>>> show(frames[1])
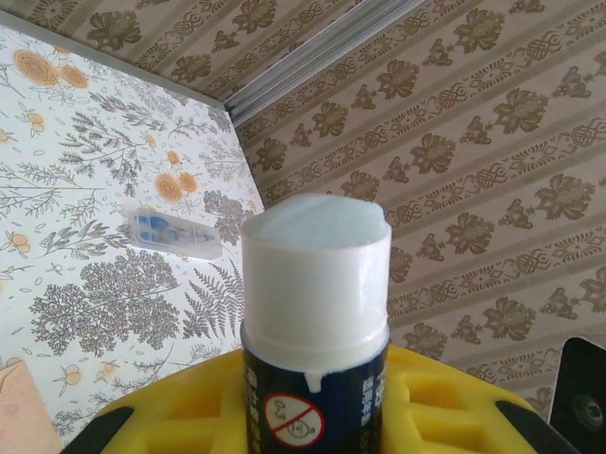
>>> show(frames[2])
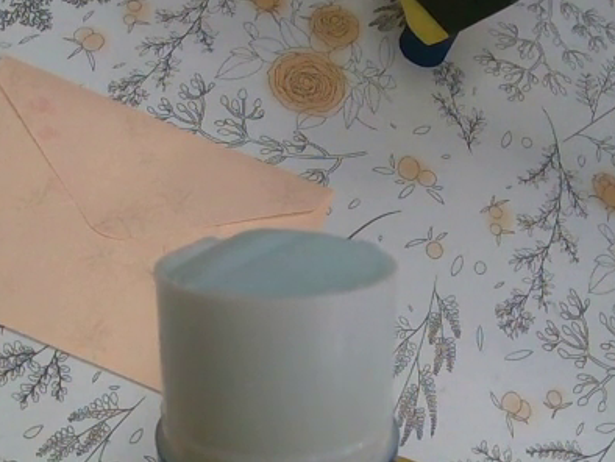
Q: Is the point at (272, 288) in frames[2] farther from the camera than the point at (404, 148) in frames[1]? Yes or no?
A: No.
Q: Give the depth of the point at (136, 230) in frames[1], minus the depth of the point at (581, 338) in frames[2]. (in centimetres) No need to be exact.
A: 11 cm.
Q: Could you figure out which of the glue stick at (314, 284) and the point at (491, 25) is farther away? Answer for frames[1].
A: The point at (491, 25).
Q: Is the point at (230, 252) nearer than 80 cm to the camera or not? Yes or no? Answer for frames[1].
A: Yes.
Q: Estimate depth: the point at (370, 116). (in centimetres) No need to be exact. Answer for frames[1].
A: About 64 cm.
